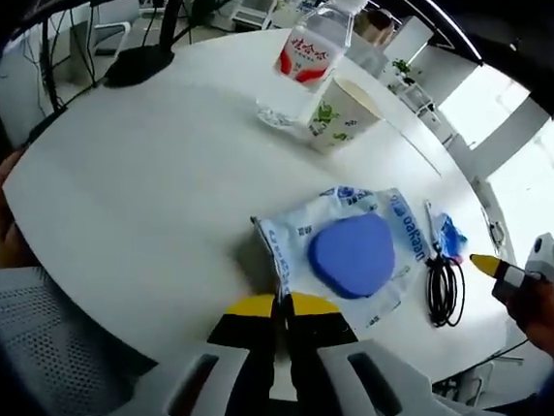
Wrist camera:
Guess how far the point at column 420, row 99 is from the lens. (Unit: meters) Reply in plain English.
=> The point at column 420, row 99 has a depth from the camera of 2.385 meters.
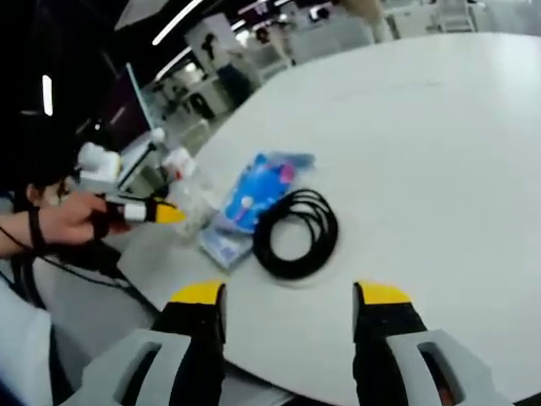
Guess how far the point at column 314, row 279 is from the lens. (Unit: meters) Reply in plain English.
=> The point at column 314, row 279 has a depth from the camera of 0.229 meters.
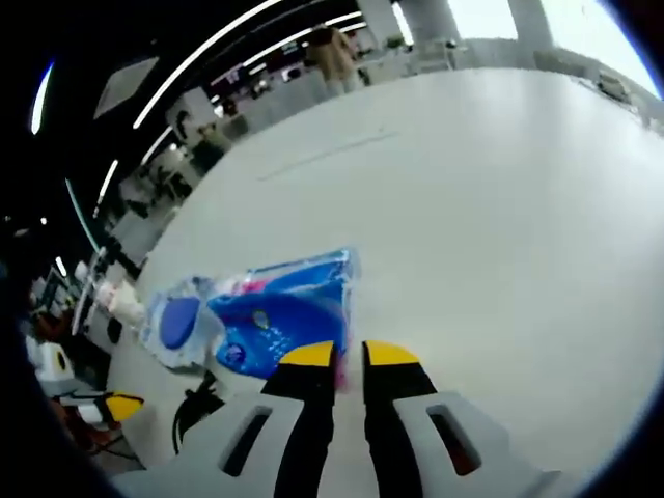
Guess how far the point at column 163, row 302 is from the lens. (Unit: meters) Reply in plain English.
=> The point at column 163, row 302 has a depth from the camera of 0.257 meters.
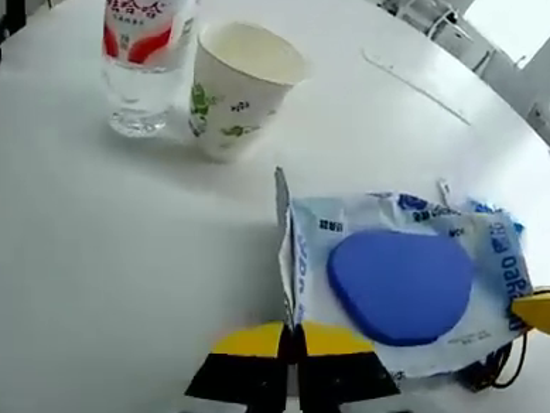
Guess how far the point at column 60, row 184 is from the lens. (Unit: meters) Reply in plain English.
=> The point at column 60, row 184 has a depth from the camera of 0.154 meters.
